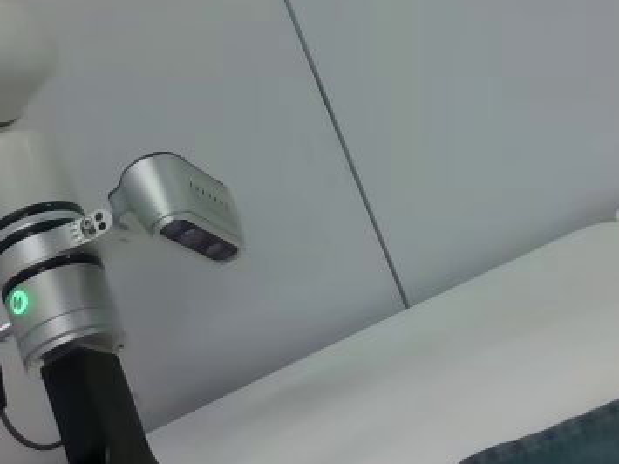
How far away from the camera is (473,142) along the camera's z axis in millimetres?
938

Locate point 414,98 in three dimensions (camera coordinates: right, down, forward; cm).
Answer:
(9.1, -11.7, 91.8)

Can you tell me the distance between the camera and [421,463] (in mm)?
650

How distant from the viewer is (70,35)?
0.838 m

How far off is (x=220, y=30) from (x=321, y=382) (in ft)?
0.980

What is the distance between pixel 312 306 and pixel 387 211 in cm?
10.6

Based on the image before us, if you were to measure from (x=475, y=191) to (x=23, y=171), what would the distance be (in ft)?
1.495

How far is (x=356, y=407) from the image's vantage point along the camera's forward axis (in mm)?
771

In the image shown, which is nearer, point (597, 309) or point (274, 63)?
point (597, 309)

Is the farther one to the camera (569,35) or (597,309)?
(569,35)

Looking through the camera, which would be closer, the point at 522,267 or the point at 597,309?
the point at 597,309

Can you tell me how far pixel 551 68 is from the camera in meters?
0.942

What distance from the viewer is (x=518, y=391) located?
69.4 centimetres

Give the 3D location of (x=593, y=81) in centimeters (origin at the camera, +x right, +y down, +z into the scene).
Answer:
(25.6, -13.6, 95.3)

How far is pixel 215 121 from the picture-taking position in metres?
0.880

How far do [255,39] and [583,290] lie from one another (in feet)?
1.087

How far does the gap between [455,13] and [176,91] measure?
0.253 m

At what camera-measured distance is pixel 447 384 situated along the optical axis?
29.41 inches

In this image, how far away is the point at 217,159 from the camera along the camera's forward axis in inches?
34.87

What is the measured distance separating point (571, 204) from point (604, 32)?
6.23 inches

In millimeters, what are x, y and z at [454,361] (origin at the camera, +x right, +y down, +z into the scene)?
(105, 94, 779)
